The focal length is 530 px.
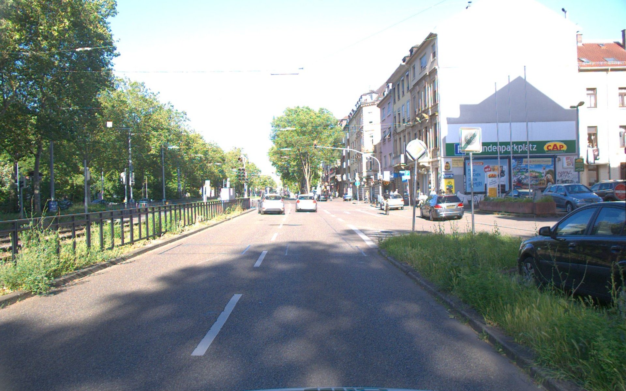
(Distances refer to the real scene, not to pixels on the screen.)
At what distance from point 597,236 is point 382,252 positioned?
6.84 meters

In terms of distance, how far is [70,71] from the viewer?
37.6 m

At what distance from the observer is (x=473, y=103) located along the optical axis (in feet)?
144

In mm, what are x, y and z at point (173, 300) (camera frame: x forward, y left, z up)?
(7389, 2034, -1444)

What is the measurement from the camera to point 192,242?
52.2 feet

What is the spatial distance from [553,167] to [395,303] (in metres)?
41.3

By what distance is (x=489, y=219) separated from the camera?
28517mm

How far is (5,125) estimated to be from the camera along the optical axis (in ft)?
132

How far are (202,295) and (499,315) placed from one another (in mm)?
4170

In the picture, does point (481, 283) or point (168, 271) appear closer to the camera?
point (481, 283)

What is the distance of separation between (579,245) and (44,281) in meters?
7.63

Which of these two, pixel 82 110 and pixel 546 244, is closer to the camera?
pixel 546 244

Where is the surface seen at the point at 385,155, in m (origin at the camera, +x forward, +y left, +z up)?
(70.25, -9.01, 4.67)

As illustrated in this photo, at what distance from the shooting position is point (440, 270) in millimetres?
8526

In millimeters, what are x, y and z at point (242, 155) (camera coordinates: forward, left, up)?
(45980, 6644, 3041)

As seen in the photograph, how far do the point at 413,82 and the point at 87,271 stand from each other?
4693 centimetres

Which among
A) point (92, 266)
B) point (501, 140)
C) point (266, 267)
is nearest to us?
point (92, 266)

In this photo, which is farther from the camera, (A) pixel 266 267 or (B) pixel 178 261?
(B) pixel 178 261

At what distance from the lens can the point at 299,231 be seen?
20.7 meters

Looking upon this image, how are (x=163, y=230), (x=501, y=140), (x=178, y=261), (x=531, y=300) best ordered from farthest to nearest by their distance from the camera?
(x=501, y=140) > (x=163, y=230) > (x=178, y=261) > (x=531, y=300)

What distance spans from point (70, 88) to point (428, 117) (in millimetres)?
29667

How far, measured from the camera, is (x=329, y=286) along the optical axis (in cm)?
859

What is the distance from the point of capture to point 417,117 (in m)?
50.4
